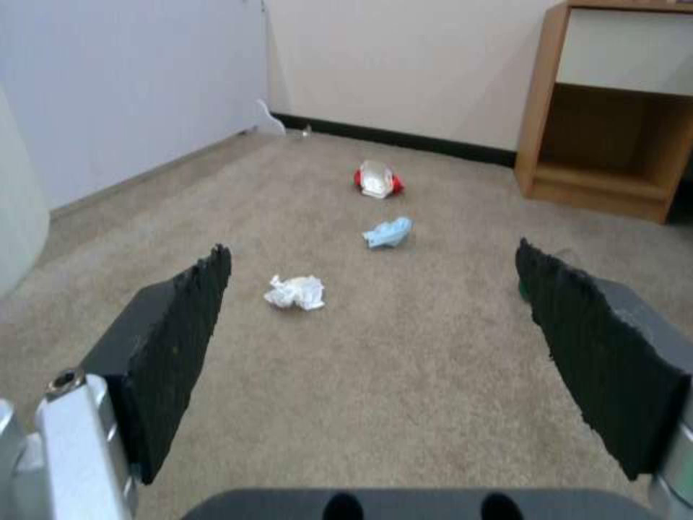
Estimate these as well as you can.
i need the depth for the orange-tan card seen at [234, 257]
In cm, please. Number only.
Not in frame.
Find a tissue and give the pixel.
[294, 293]
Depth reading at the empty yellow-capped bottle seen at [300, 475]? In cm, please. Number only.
Can't see any empty yellow-capped bottle.
